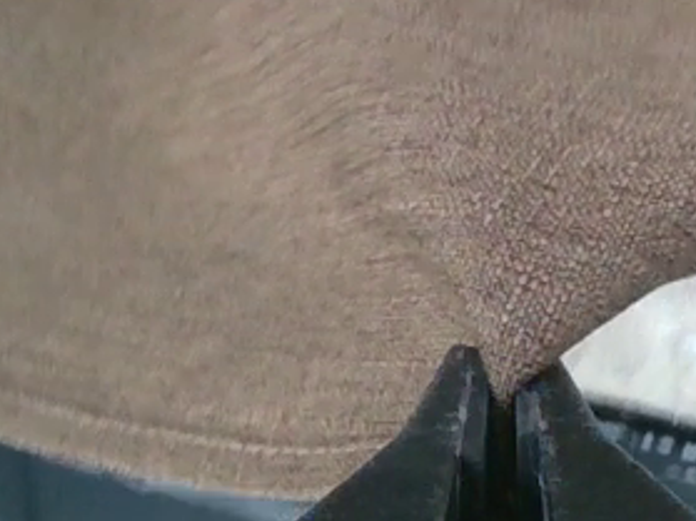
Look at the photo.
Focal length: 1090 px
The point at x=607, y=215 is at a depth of 16.5 cm.
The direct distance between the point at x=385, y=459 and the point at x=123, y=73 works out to 15.8 cm.
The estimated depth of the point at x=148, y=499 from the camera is 41.1 cm.
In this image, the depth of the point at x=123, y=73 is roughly 24.0 cm.
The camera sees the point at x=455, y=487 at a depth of 9.4 cm.
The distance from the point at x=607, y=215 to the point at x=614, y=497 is 8.2 cm.
